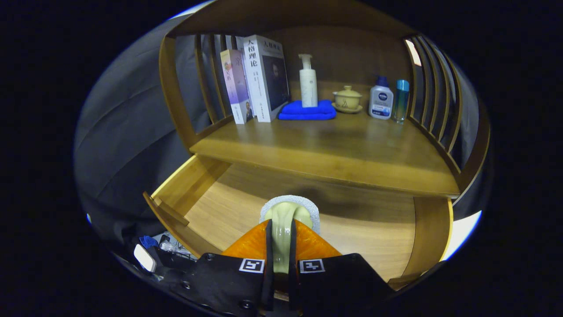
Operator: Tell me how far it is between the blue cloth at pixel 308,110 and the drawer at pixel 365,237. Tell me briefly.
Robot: Around 32.8 centimetres.
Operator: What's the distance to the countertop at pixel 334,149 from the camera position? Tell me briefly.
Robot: 21.5 centimetres from the camera.
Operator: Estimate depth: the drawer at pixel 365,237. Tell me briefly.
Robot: Roughly 18.4 centimetres.
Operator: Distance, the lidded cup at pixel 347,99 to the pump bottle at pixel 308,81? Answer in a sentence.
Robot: The distance is about 11.5 centimetres.
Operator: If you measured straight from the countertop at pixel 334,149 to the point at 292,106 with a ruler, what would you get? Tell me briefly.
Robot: Estimated: 20.9 centimetres.
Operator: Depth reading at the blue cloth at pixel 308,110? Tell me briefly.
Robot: Approximately 31.8 centimetres.
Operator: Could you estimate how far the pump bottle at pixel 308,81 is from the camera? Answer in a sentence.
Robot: It's roughly 31.1 centimetres from the lens.
